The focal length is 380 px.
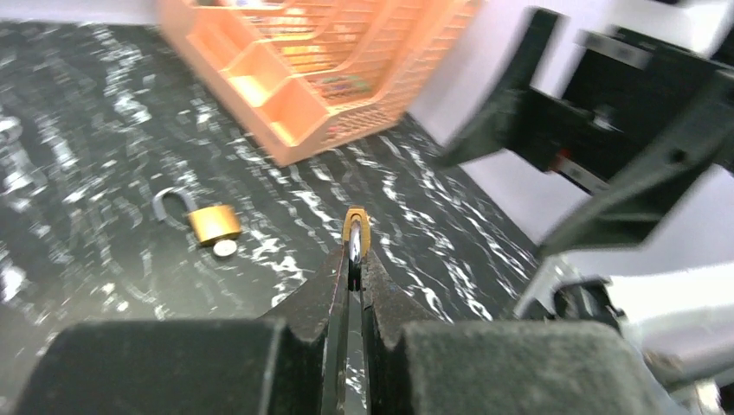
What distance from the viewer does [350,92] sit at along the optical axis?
0.715 m

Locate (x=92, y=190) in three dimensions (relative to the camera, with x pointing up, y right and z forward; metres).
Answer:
(0.022, -0.281, 0.389)

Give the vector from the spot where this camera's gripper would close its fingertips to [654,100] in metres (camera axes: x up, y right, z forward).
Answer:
(0.081, 0.171, 0.062)

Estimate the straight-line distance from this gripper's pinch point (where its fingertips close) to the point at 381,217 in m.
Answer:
0.434

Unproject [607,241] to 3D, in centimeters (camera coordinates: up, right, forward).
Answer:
(-1.8, 14.3, 21.5)

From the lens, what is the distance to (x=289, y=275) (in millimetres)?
442

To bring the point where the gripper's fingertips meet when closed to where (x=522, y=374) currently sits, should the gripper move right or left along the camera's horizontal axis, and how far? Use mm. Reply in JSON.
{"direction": "right", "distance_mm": 16}

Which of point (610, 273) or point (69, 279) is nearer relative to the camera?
point (69, 279)

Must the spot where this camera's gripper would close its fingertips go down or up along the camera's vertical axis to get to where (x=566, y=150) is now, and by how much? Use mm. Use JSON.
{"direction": "up", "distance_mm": 60}

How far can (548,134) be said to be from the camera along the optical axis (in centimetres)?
26.4

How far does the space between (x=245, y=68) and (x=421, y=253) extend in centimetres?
39.3

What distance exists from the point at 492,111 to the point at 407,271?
32.5 centimetres

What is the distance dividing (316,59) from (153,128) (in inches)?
13.29

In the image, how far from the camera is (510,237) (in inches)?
28.73

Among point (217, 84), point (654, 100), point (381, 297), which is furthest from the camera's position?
point (217, 84)

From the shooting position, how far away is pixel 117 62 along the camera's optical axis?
51.4 centimetres

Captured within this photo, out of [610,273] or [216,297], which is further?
[610,273]

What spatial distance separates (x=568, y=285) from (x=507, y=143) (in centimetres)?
30.7

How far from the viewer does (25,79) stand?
1.409 feet

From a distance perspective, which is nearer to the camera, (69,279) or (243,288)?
(69,279)

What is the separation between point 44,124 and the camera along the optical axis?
0.408 meters

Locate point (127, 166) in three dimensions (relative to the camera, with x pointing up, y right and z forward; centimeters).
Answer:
(5.1, -26.7, 42.6)

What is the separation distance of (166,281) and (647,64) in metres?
0.419

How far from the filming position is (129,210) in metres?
0.395

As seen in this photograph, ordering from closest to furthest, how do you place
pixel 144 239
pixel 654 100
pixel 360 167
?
pixel 654 100, pixel 144 239, pixel 360 167

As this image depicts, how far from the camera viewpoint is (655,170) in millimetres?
187

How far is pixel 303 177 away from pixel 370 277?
1.502 feet
